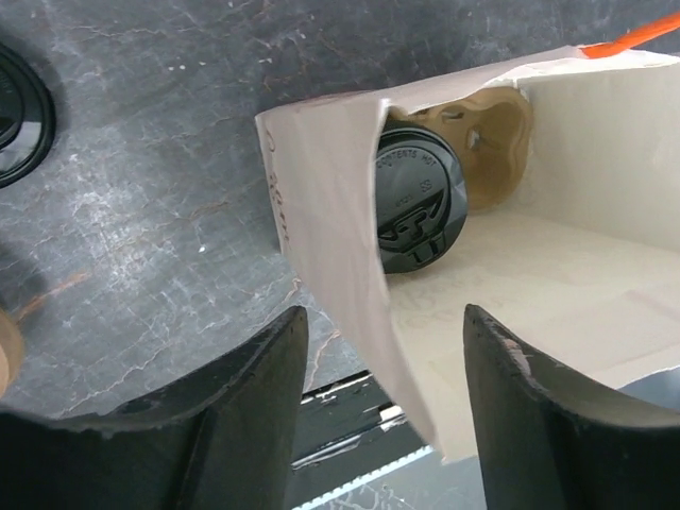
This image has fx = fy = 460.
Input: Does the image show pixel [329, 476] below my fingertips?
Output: Yes.
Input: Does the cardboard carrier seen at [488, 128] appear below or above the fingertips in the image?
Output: The cardboard carrier seen at [488, 128] appears above the fingertips in the image.
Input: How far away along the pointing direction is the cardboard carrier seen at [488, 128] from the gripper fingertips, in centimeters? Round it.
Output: That'd be 26 centimeters.
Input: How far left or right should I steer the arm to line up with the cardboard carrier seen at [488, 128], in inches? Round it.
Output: Roughly 4 inches to the right.
